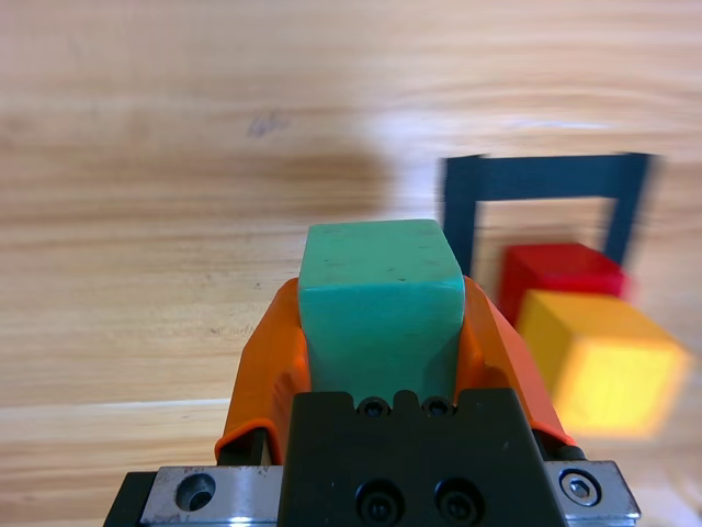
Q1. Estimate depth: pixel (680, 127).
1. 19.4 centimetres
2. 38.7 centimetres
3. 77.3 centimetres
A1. 1

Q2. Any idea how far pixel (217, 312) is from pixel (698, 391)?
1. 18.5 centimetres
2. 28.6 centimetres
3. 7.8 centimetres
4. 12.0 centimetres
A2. 2

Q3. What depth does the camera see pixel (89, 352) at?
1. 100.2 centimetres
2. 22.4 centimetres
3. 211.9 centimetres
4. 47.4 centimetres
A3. 2

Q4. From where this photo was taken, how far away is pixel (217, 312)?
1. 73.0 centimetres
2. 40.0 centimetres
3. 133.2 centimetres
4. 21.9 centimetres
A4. 4

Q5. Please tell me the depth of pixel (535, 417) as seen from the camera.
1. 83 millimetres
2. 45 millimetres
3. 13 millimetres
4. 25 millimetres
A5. 1

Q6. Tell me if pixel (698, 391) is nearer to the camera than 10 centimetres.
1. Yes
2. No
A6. 2

